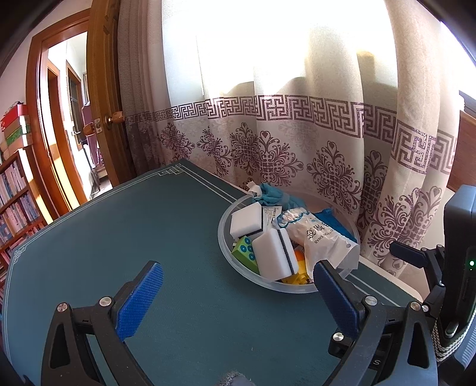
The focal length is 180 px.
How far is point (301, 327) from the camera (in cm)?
17.7
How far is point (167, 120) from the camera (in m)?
0.726
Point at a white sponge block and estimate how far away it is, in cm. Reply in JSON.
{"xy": [273, 249], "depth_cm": 19.9}
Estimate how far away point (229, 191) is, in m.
0.426
